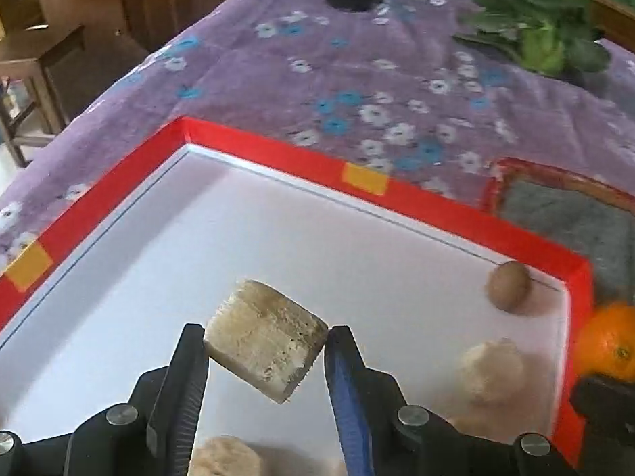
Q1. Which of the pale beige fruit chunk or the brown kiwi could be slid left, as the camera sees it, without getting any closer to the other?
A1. the pale beige fruit chunk

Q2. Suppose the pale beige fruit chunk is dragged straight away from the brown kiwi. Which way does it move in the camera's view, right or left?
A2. left

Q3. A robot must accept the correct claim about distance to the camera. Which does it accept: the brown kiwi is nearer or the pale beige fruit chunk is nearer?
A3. the pale beige fruit chunk is nearer

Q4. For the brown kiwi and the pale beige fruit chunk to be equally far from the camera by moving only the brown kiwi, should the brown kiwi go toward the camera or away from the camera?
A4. toward the camera

